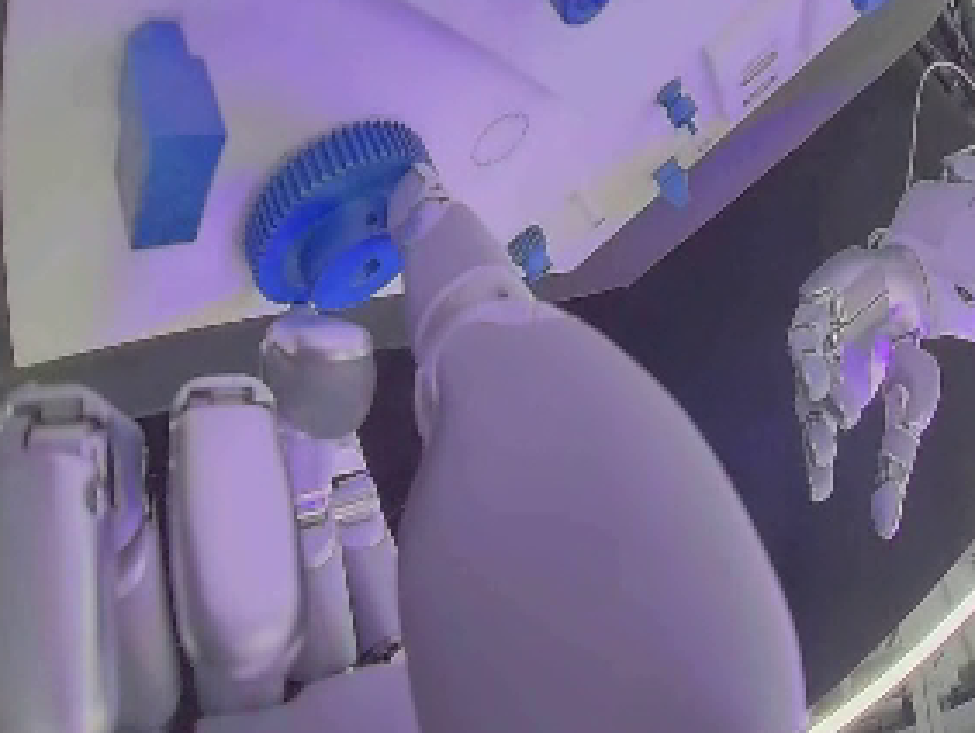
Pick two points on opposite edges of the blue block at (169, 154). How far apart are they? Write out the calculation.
Physical size ≈ 3.1 cm
Opposite edges: (165, 245), (175, 24)
Size in pixels = √((175 - 165)² + (245 - 24)²) = 221 px
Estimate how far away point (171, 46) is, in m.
0.061
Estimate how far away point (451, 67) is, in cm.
11.6
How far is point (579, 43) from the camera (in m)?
0.128
